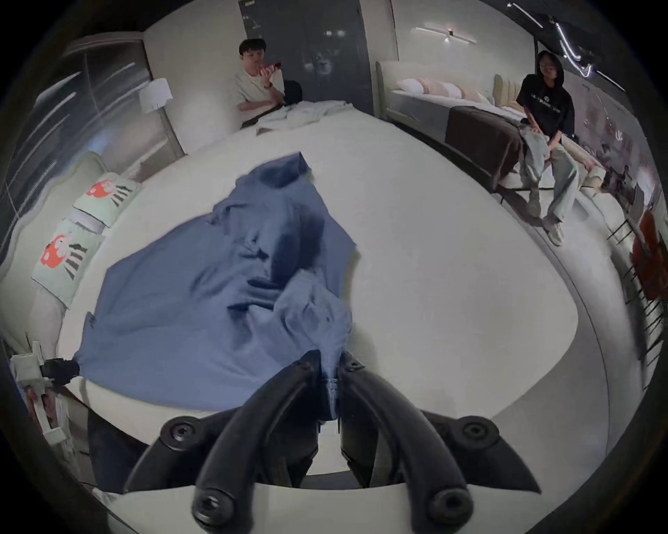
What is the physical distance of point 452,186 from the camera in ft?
0.983

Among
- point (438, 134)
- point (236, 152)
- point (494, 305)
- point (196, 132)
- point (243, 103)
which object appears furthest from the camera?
point (196, 132)

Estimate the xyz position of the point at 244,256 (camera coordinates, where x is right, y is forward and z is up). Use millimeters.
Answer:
(-114, 237, 15)

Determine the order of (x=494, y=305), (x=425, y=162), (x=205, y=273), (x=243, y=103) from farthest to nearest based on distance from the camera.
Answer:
(x=243, y=103)
(x=425, y=162)
(x=205, y=273)
(x=494, y=305)

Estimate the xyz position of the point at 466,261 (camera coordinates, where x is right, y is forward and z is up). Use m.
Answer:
(0.162, 0.208, 0.008)

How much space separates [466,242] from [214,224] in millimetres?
396

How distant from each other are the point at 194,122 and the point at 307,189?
2.898m

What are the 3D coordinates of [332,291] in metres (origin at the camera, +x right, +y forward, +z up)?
(-0.002, 0.195, -0.024)

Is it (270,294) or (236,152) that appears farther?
(236,152)

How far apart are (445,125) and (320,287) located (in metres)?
1.833

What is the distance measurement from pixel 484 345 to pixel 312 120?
913 mm

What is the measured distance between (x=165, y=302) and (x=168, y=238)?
0.178 m

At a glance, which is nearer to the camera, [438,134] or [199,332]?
[199,332]

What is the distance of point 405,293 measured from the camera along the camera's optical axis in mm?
196

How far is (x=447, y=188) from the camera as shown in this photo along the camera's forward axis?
0.295 metres

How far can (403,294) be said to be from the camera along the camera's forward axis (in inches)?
7.68

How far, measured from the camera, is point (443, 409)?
4.91 inches

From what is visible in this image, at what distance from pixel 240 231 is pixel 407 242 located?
229 mm

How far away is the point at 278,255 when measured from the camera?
0.207 meters

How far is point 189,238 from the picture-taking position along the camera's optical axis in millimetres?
295

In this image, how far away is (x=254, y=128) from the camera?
0.862 metres

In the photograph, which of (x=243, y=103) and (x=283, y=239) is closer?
(x=283, y=239)

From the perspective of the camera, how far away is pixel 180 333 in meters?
0.189
